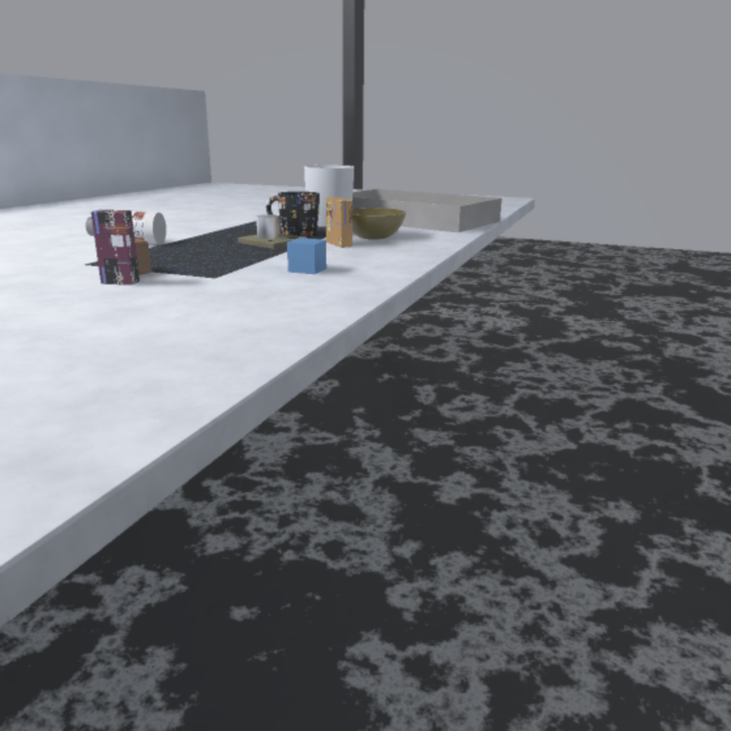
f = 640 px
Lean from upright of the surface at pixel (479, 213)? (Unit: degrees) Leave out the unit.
0
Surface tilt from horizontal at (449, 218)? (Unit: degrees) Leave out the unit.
90
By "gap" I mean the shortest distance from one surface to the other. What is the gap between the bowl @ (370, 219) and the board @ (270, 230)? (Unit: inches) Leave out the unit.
3
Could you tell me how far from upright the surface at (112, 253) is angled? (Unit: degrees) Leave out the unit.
0
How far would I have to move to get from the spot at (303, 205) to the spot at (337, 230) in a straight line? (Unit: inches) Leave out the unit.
4
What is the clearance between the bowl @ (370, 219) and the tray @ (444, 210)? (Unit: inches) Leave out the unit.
3
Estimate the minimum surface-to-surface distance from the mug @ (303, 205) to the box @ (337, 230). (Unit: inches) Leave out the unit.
2
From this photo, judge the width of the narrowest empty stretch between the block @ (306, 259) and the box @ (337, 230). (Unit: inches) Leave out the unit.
6
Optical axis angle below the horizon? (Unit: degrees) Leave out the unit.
21
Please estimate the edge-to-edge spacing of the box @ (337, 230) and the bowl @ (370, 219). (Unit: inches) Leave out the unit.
1
